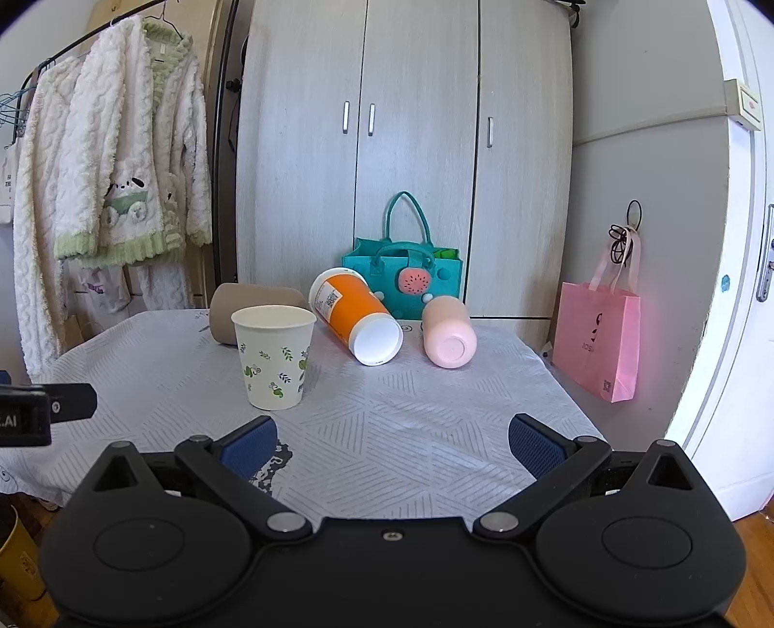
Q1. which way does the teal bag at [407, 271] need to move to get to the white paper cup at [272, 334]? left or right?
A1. left

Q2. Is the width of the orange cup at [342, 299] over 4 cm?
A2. yes

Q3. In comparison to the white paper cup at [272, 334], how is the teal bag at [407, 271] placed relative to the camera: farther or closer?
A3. farther

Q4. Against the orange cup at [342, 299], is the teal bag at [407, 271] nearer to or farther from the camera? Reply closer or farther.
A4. farther

